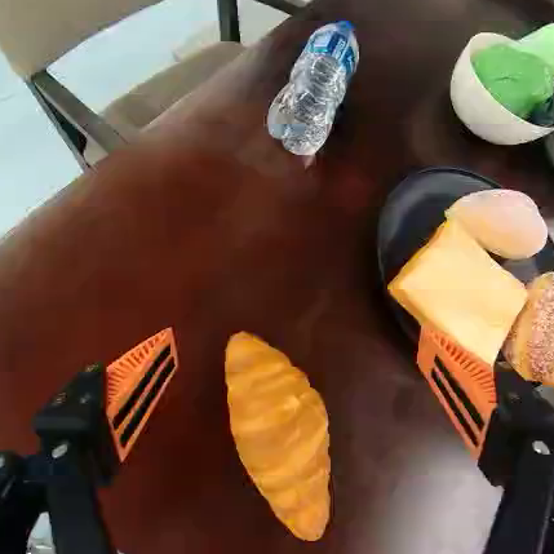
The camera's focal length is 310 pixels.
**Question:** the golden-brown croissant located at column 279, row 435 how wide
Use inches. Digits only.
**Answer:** 2.6

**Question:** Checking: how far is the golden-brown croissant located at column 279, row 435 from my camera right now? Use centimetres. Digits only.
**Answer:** 20.0

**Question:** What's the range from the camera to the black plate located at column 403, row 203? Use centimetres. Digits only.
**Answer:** 34.2

